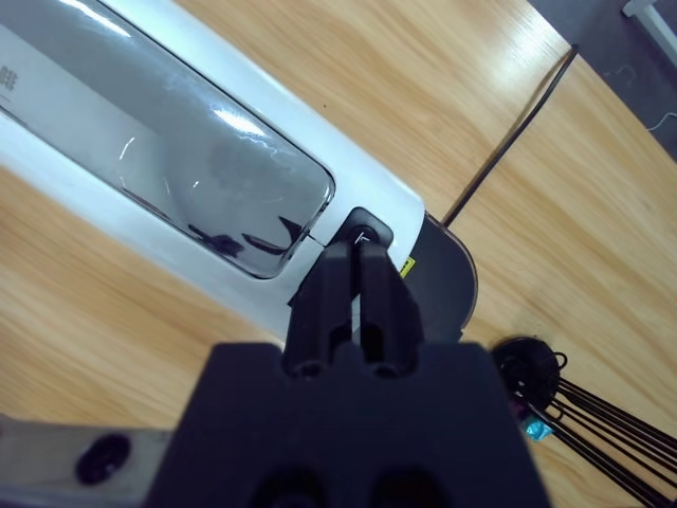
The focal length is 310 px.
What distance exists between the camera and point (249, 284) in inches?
4.80

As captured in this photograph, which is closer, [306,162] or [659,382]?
[306,162]

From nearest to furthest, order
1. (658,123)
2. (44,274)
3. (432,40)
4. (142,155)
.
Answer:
(142,155), (44,274), (432,40), (658,123)

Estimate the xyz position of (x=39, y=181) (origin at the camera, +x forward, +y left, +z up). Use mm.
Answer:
(114, 115, 33)

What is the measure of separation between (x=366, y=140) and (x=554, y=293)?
299mm

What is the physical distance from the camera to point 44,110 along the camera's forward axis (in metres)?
0.101

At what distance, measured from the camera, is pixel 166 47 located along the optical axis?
0.108 m

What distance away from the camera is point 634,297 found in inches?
16.27

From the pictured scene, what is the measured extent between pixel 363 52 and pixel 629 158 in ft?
1.173

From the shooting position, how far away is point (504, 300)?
383 mm

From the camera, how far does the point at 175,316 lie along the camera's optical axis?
0.323 metres

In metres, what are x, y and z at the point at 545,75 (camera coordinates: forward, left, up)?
(0.360, -0.230, 0.225)

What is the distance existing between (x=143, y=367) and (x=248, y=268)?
0.934ft

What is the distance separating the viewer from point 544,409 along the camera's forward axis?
361mm

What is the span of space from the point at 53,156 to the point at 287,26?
0.962 ft

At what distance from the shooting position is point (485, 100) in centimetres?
35.3

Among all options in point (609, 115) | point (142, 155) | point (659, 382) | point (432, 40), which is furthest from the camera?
point (659, 382)

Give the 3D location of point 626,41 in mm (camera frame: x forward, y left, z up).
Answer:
(1203, -1125, 915)

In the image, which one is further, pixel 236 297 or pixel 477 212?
pixel 477 212

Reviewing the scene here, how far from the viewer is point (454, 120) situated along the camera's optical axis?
1.148 ft

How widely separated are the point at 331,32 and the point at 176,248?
313mm

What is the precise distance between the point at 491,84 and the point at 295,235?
1.165ft
